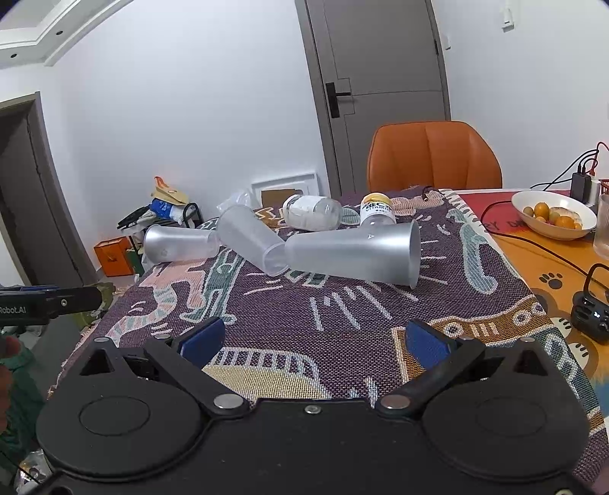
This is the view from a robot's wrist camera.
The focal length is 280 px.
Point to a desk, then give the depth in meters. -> column 533, row 259, 0.34m
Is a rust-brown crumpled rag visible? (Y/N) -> N
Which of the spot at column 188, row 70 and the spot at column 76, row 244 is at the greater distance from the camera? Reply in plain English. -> Of the spot at column 188, row 70 and the spot at column 76, row 244, the one farther from the camera is the spot at column 76, row 244.
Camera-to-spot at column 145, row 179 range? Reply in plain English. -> Along the camera's viewing axis, the spot at column 145, row 179 is 1.81m out.
